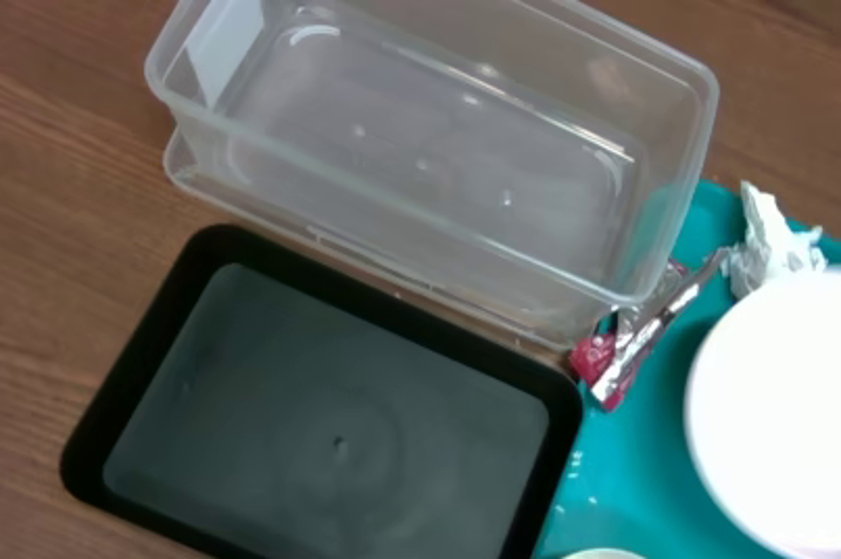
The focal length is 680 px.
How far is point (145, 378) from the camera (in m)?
0.417
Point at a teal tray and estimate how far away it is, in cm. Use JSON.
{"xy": [635, 501], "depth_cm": 46.1}
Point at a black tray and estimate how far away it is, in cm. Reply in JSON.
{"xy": [320, 434], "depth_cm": 43.1}
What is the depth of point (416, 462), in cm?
43.8
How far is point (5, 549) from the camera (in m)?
0.384
